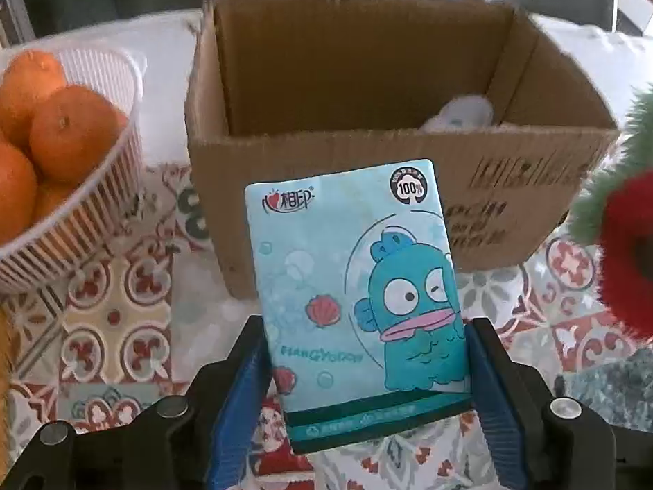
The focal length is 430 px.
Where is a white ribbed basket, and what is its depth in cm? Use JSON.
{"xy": [51, 249], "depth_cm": 24.0}
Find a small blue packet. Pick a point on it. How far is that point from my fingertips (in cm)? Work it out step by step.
Where the fingertips would meet: pixel (367, 330), depth ≈ 13.1 cm
Small blue packet: pixel (351, 252), depth ≈ 10.6 cm
Ahead = object depth - fingertip depth = 10.6 - 13.1 = -2.5 cm
Right of the fingertips ≈ -0.4 cm
Down from the fingertips ≈ -2.6 cm
Distance = sqrt(ahead^2 + right^2 + down^2) = sqrt((-2.5)^2 + (-0.4)^2 + (-2.6)^2) = 3.6 cm
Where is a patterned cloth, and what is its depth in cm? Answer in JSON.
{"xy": [116, 336], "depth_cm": 25.8}
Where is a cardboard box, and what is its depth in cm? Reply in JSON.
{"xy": [305, 83], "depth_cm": 31.4}
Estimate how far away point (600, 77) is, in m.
0.540
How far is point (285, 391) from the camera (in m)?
0.098
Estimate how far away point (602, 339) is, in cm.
30.2
